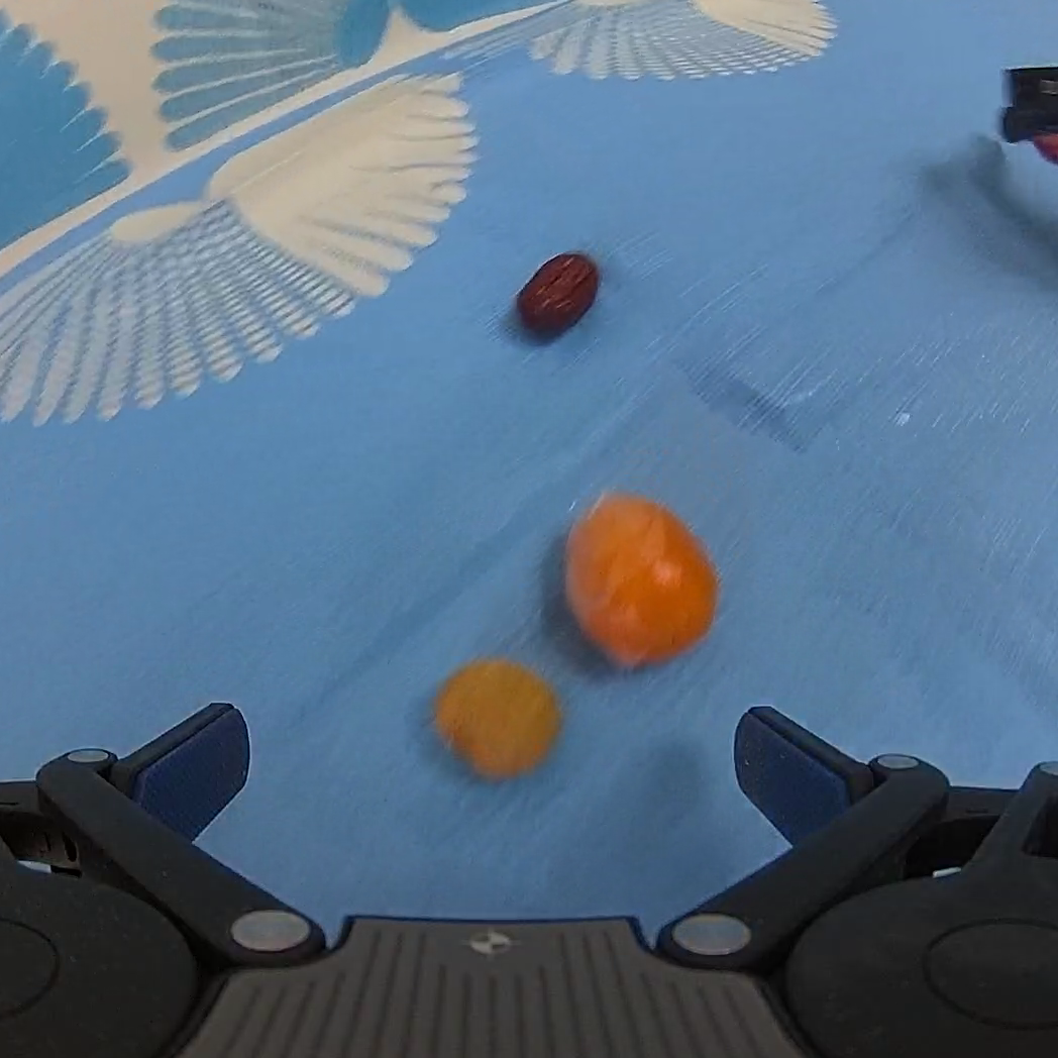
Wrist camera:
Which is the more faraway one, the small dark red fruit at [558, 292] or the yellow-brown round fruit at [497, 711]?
The small dark red fruit, by depth.
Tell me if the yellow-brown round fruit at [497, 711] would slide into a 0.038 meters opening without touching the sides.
Yes
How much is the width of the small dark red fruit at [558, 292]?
Close to 0.020 meters.
